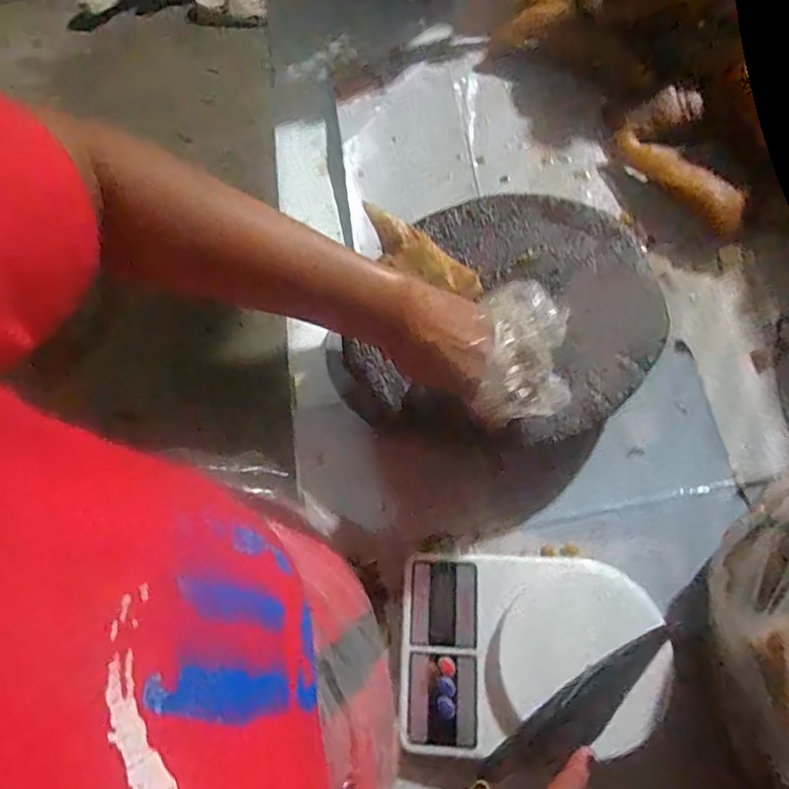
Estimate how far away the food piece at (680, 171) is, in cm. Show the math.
Edge pixels: (623, 116), (746, 208)
True size ≈ 16.3 cm
Apparent size = √((746 − 623)² + (208 − 116)²) = 154 px
Focal length ≈ 570 px
Distance = focal length × true size / apparent size = 570 × 16.3 / 154 = 60.3 cm
